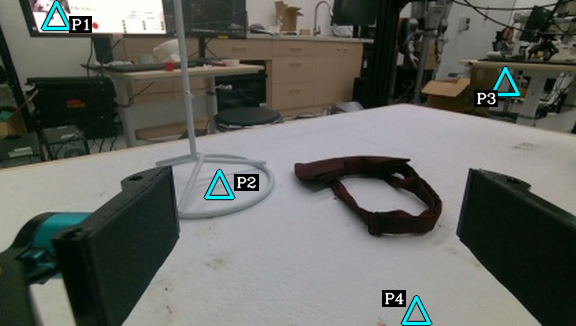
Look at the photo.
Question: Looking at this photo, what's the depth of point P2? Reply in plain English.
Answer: Somewhere near 29.9 cm.

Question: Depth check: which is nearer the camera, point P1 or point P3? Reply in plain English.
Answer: That would be point P1.

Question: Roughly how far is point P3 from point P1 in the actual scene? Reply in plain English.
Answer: My estimate is 450.4 cm.

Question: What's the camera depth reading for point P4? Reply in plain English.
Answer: 16.1 cm.

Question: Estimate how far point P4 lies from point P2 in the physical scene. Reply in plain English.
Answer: Estimated: 20.6 cm.

